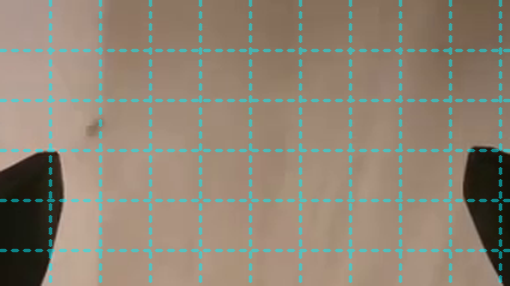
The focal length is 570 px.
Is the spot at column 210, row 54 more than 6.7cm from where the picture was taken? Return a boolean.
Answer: true
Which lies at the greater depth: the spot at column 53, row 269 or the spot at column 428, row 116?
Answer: spot at column 53, row 269
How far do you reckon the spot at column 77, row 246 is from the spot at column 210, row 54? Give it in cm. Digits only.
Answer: 6.9
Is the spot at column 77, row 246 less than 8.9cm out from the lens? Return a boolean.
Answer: false
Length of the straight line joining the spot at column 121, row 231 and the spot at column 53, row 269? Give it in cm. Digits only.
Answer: 2.6
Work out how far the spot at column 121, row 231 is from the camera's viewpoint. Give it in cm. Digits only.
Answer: 15.5
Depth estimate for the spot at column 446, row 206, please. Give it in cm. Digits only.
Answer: 14.8
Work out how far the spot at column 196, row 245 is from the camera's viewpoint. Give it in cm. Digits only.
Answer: 15.6
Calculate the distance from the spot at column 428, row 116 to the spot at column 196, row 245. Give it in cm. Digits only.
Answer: 6.9
